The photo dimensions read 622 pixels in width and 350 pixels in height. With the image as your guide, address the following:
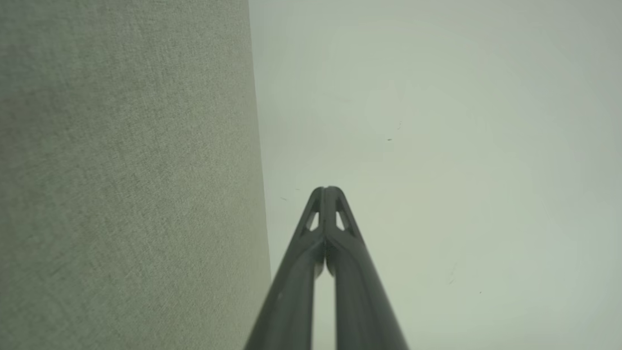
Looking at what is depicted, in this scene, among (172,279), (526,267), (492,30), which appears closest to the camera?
(172,279)

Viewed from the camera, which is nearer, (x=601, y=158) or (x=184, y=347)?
(x=184, y=347)

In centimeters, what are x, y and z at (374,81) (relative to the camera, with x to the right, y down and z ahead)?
(11.9, -17.4, 50.3)

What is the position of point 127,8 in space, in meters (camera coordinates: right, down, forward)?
(-0.079, -0.072, 0.116)

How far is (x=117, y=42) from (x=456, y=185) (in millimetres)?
600

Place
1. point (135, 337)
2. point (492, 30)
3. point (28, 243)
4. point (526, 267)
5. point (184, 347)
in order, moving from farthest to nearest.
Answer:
point (526, 267) > point (492, 30) > point (184, 347) > point (135, 337) > point (28, 243)

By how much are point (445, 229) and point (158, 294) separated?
59.8cm

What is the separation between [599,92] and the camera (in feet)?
1.435

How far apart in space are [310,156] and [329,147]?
43 mm

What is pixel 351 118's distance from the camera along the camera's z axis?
1.749 ft

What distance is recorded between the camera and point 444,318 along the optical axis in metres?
0.718

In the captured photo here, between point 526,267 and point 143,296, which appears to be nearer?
point 143,296

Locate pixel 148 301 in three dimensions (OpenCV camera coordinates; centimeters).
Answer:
(-9.1, 7.1, 15.7)

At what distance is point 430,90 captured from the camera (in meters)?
0.499

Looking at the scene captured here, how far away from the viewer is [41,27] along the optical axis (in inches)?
3.40

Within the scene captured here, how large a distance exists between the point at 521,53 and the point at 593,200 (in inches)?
13.79

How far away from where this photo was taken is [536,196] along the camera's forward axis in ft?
1.783

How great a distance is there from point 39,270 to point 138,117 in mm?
71

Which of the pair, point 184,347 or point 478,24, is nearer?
point 184,347

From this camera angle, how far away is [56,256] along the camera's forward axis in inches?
4.15

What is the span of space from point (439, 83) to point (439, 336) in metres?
0.673

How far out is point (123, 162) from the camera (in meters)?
0.127

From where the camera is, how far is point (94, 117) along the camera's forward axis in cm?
11.0
